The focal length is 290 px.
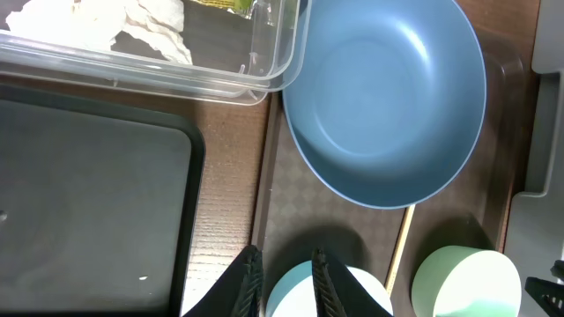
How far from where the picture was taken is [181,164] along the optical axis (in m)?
0.241

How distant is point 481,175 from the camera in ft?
1.120

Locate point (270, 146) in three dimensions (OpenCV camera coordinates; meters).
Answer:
(-0.013, -0.011, 0.261)

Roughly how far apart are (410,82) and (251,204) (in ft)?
0.662

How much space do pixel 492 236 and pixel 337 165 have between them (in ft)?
0.789

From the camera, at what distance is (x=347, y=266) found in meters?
0.280

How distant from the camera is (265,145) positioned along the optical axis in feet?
0.854

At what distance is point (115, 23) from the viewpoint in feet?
0.672

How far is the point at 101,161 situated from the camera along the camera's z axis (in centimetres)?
22.3

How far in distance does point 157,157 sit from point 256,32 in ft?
0.446

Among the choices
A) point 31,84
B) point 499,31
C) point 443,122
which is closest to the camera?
point 31,84

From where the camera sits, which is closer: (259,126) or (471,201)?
(259,126)

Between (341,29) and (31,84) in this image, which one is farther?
(341,29)

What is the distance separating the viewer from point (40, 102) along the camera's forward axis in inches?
8.18

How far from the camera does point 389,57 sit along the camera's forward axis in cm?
28.4

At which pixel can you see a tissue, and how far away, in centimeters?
[151,25], 21.0 centimeters

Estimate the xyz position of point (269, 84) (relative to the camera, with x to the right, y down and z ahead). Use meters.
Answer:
(-0.008, -0.040, 0.154)

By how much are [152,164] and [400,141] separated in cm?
23.7
